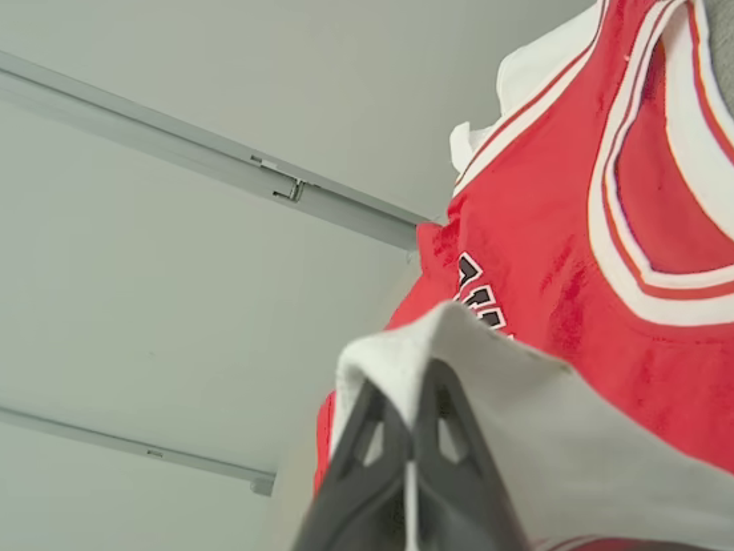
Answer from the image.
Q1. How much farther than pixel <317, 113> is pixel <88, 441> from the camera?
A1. 64.6 centimetres

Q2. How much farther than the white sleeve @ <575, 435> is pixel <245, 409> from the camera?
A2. 118.0 centimetres

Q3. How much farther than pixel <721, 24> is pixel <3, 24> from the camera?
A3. 50.2 centimetres

